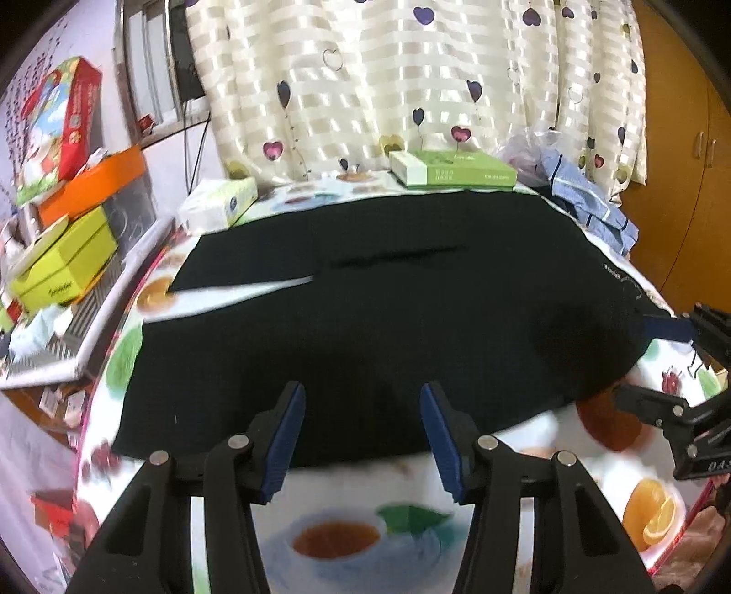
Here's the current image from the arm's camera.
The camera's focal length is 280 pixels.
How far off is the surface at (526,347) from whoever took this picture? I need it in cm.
Roughly 20.1 centimetres from the viewpoint.
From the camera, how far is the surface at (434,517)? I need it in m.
That's 0.131 metres.
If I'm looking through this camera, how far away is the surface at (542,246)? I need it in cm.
The camera is 29.6 centimetres from the surface at (542,246).
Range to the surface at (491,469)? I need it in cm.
Around 6.3 centimetres.
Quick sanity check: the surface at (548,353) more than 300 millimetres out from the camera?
No.
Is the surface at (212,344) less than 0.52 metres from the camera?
Yes.
